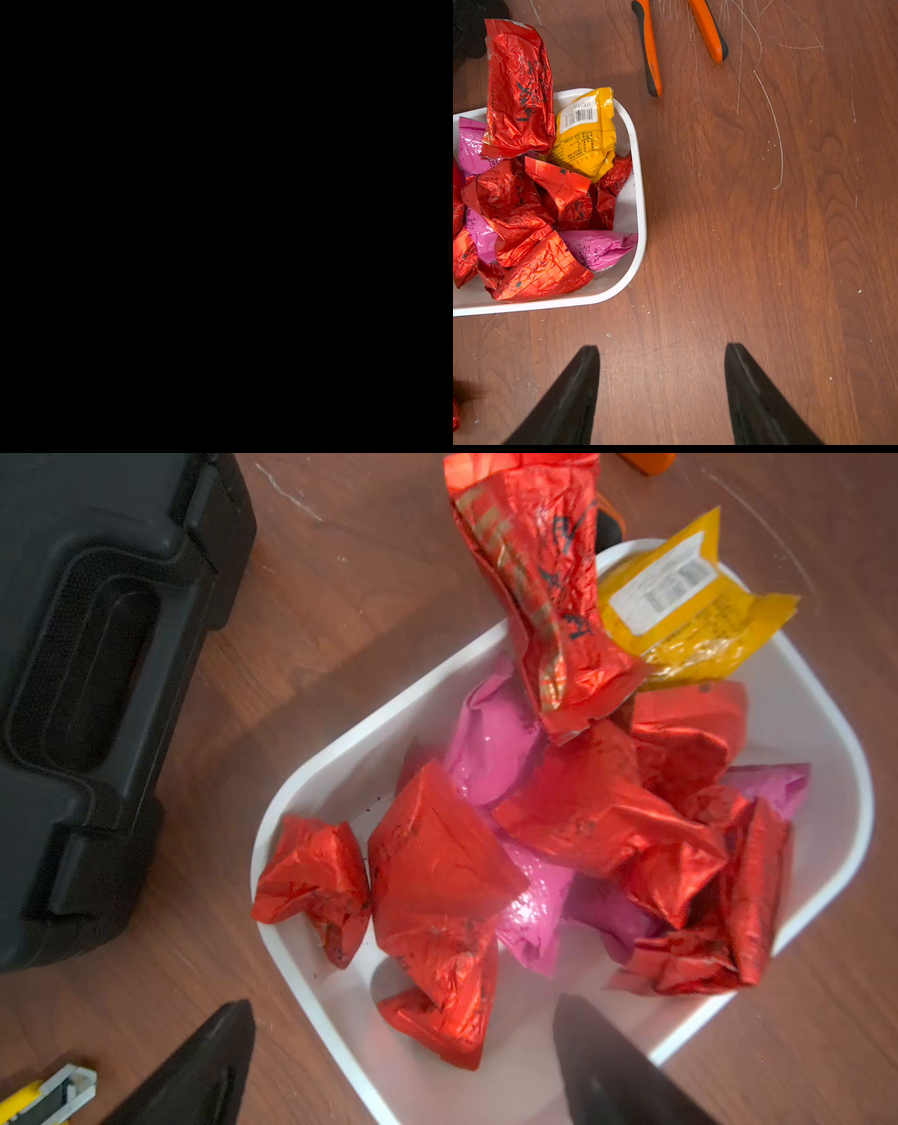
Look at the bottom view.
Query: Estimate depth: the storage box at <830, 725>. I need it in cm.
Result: 16.1 cm
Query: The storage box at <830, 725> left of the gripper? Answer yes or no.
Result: no
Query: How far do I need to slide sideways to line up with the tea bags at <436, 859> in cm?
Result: right 1.0 cm
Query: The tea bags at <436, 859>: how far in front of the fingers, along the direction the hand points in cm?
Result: 4.8 cm
